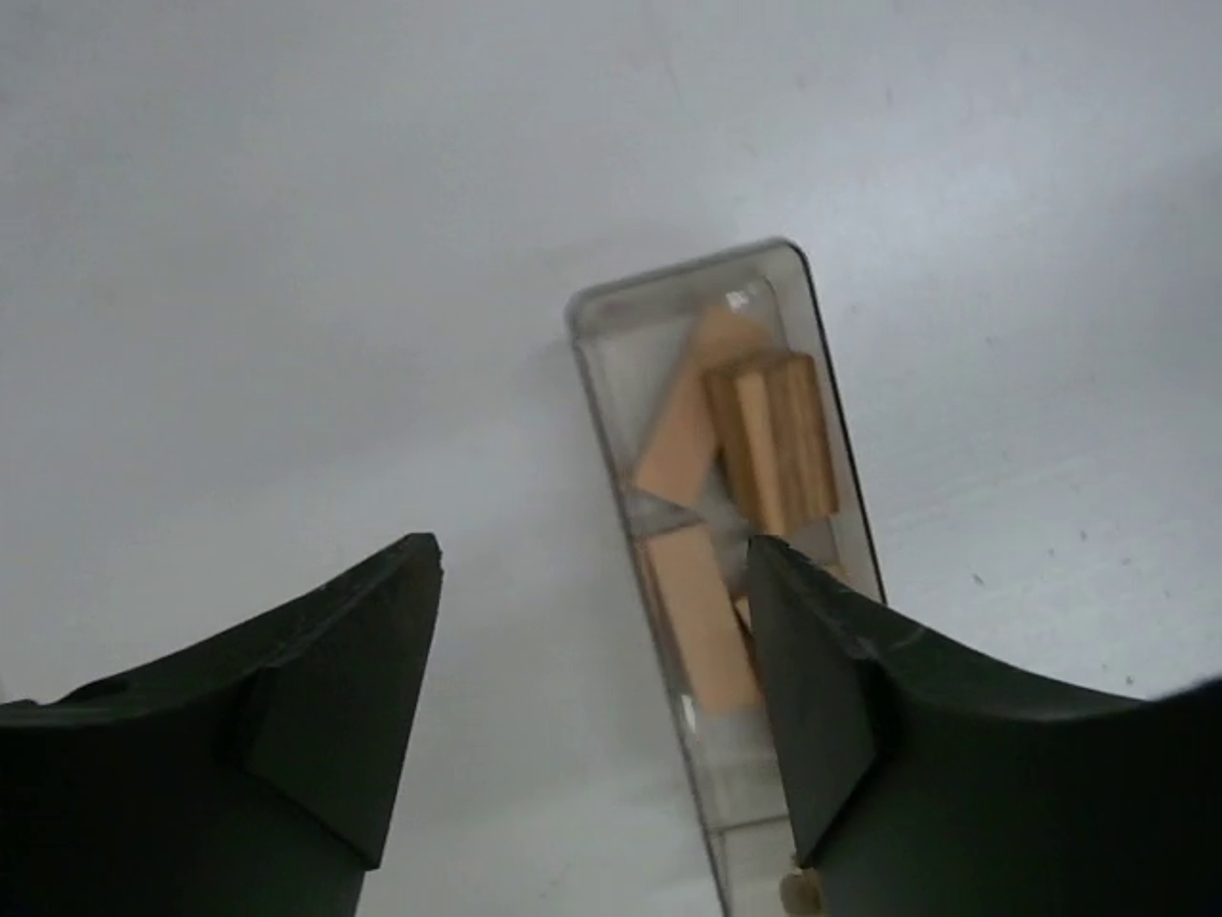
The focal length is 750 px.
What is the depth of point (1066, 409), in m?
0.29
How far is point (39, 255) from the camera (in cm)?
31.5
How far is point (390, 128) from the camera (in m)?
0.30
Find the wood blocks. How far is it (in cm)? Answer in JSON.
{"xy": [737, 478], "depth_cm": 27.0}
